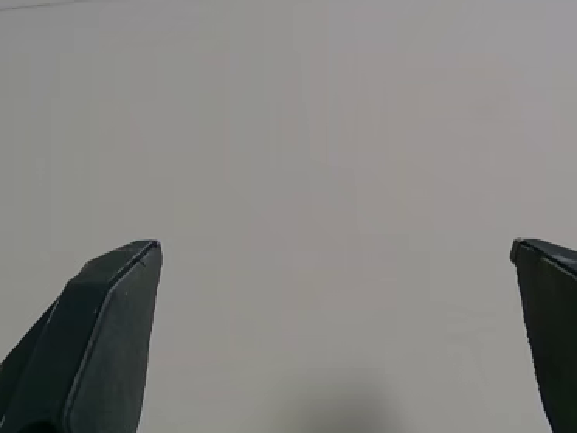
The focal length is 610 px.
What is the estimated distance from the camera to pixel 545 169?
26.4 cm

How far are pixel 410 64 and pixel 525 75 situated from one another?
6.1 cm

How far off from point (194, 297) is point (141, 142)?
0.337 feet

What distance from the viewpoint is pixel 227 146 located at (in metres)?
0.281

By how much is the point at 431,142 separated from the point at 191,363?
0.154 m

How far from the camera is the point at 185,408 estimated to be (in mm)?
179

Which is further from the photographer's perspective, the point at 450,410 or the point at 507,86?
the point at 507,86

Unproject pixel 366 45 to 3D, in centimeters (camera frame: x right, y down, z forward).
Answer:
(4.6, -10.0, 35.9)

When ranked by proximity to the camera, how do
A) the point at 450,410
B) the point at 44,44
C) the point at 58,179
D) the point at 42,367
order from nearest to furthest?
1. the point at 42,367
2. the point at 450,410
3. the point at 58,179
4. the point at 44,44

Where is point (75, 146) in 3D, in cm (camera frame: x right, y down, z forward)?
(-9.9, -3.2, 28.4)

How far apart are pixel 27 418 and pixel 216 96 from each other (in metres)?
0.256

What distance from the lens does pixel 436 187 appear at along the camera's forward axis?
0.841 feet

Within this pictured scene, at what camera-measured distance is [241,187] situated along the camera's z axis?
0.848 feet

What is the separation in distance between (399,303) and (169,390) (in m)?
0.082

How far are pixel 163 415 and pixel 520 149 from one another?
0.193m

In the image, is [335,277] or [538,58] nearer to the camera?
[335,277]

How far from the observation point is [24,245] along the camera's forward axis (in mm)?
234

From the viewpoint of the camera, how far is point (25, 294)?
215mm

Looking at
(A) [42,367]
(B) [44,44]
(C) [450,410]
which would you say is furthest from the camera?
(B) [44,44]

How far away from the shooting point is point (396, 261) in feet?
0.739

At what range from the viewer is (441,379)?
187 mm

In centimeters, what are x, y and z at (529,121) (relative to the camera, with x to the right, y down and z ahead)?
(11.5, -4.5, 29.2)

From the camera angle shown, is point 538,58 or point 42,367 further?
point 538,58
